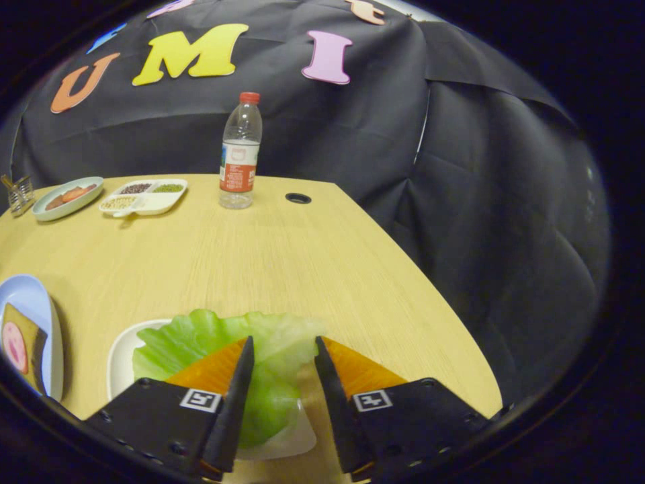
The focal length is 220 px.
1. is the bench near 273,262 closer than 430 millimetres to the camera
Yes.
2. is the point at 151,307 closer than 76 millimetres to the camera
No.
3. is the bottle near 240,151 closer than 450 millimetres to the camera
Yes.
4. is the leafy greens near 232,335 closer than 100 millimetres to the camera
No.
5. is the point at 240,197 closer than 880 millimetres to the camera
Yes.
